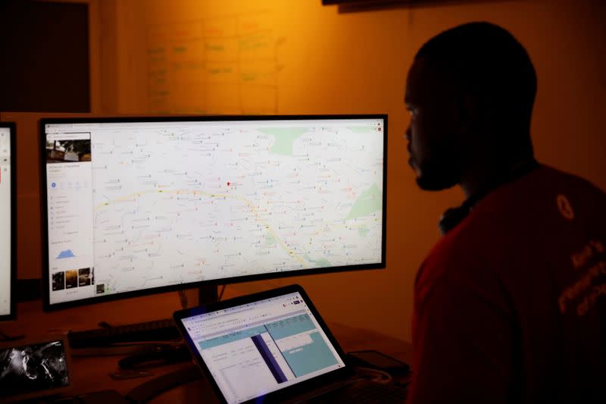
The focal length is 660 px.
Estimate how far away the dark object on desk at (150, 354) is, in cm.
145.1
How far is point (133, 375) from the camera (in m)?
1.380
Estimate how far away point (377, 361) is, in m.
1.455
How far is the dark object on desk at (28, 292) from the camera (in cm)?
180.5
